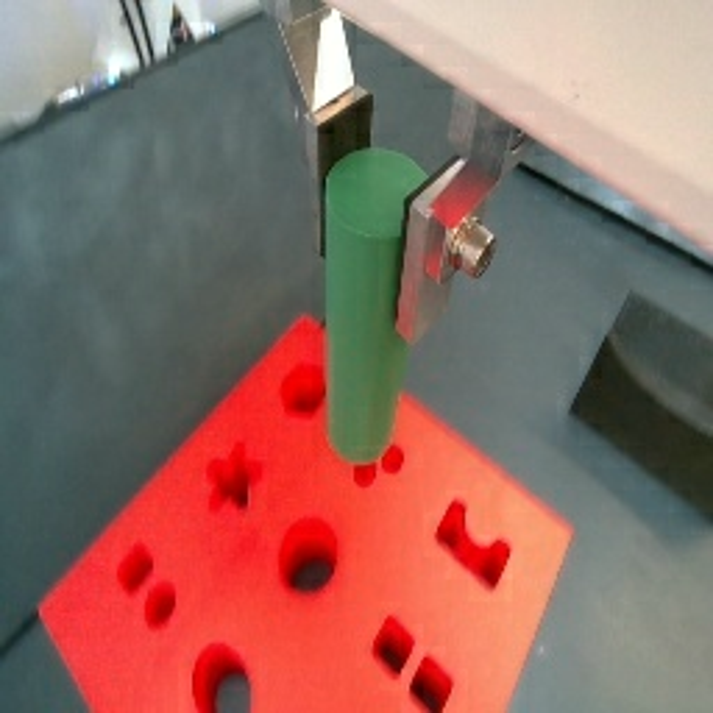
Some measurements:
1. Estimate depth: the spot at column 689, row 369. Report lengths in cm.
37.2
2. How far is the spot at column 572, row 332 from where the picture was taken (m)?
0.418
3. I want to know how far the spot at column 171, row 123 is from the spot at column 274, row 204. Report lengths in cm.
9.6
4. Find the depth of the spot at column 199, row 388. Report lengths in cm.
35.6
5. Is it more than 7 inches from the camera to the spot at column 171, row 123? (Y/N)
Y
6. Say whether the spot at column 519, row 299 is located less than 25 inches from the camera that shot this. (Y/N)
Y
